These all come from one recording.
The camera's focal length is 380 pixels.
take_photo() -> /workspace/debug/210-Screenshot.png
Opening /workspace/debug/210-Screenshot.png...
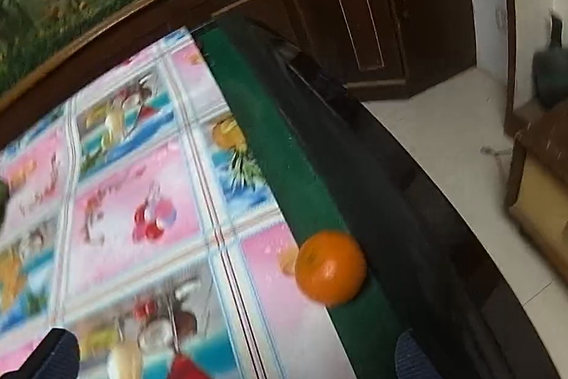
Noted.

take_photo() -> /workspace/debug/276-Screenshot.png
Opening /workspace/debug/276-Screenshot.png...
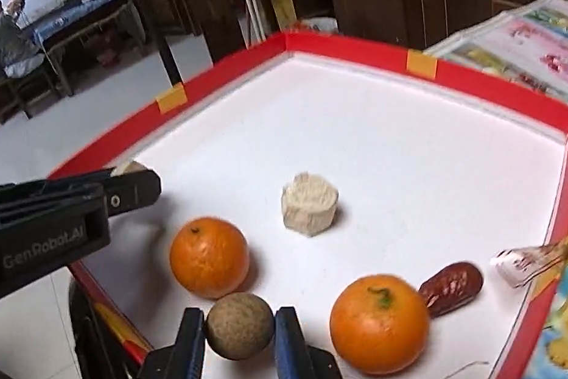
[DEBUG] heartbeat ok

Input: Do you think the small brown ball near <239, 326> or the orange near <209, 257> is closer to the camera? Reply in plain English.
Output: The small brown ball is nearer.
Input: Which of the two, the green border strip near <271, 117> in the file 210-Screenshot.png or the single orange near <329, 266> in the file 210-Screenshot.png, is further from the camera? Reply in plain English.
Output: The green border strip is the farther one.
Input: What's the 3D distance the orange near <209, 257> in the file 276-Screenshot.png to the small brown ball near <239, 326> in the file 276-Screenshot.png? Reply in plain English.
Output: About 3.7 centimetres apart.
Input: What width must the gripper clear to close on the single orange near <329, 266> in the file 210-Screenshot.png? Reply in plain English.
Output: Just about 3.4 centimetres.
